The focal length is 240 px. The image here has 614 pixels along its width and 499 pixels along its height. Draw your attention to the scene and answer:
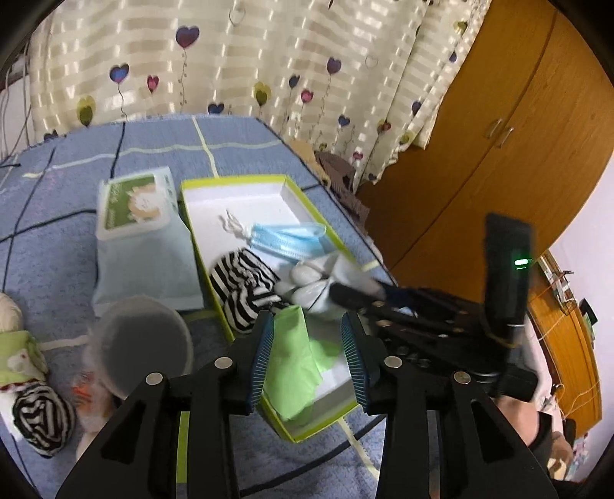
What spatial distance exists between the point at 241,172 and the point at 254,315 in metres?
0.26

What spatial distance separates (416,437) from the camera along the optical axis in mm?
43

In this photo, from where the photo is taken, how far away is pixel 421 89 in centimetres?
61.3

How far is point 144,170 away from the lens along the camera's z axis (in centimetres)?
27.6

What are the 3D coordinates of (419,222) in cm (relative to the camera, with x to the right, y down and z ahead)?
(48.5, -15.1, 91.4)

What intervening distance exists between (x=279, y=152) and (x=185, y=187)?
23.4 centimetres

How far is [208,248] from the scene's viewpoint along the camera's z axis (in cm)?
23.8

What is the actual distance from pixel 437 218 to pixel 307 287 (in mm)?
853

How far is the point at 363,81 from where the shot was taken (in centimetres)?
63.1

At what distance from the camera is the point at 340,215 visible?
349 mm

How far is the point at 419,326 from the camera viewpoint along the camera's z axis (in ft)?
0.45

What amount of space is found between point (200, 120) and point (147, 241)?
0.43m

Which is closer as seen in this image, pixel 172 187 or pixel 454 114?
pixel 172 187

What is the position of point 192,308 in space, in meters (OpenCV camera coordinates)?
(-0.085, 0.038, 0.162)

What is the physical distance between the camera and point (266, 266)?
0.752 ft

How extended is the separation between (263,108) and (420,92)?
22.30 inches

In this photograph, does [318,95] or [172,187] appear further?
[318,95]

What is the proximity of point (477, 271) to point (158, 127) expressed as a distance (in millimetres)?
1105

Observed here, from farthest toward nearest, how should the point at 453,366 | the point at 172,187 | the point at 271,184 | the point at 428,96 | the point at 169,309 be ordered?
1. the point at 428,96
2. the point at 271,184
3. the point at 172,187
4. the point at 169,309
5. the point at 453,366

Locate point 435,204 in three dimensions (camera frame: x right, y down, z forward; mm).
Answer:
(528, -217, 835)

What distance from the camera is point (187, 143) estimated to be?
0.36 m

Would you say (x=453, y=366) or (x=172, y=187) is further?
(x=172, y=187)

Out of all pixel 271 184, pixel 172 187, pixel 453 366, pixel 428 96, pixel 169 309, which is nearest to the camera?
pixel 453 366
